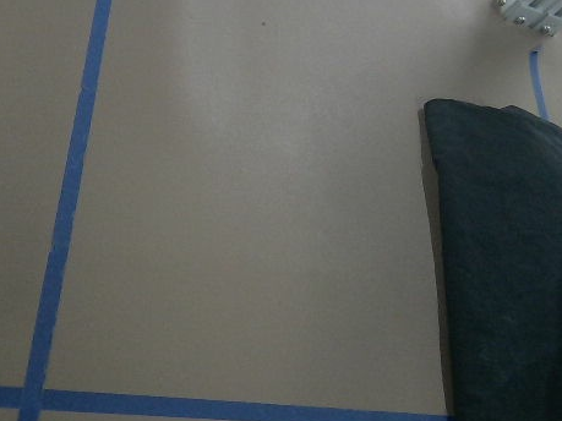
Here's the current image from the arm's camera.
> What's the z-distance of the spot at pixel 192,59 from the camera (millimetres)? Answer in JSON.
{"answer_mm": 402}
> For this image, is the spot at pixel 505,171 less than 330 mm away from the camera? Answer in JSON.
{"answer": false}
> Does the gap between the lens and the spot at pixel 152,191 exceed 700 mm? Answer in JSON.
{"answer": false}
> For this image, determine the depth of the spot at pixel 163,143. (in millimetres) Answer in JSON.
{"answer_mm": 366}
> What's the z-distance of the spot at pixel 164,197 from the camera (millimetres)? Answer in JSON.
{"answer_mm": 352}
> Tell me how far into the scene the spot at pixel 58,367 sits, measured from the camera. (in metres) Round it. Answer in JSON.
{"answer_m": 0.29}
